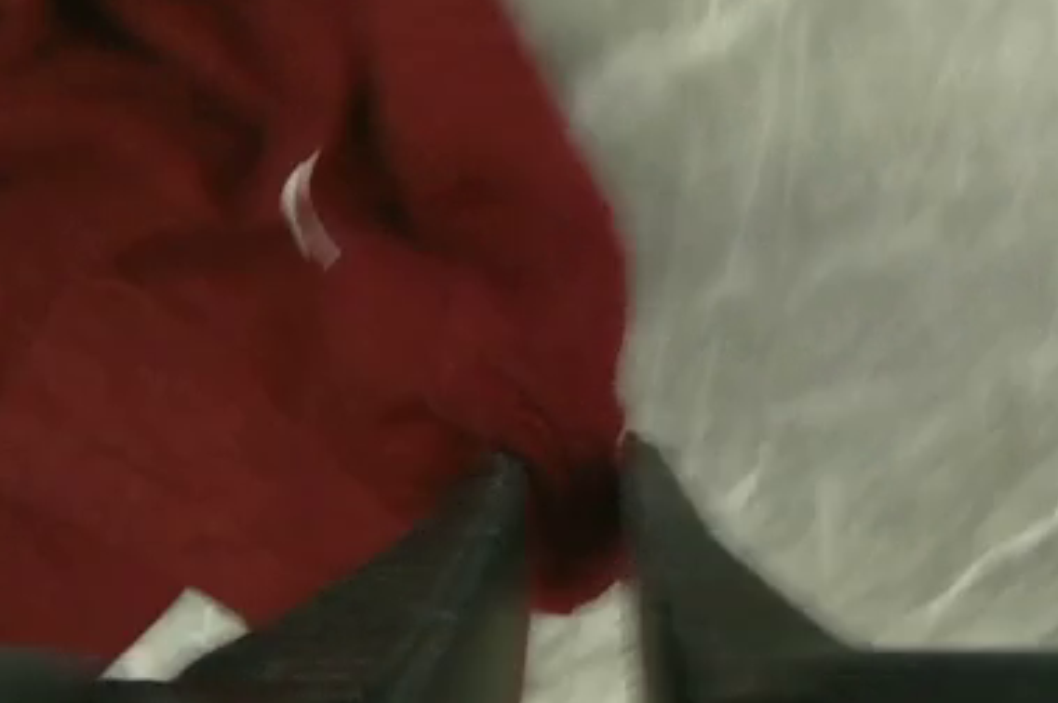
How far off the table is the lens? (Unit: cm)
It's 30.0cm up.
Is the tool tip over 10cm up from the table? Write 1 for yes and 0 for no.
1
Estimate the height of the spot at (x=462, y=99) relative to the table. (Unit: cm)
Its height is 9.8cm.
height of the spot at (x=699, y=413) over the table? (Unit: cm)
It's 0.0cm up.
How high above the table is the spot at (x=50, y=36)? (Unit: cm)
Its height is 1.6cm.
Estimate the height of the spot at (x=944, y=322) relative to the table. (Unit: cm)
Its height is 0.0cm.
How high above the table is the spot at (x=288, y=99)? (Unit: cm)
Its height is 3.1cm.
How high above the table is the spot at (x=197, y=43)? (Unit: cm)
Its height is 2.4cm.
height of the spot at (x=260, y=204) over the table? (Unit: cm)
Its height is 1.9cm.
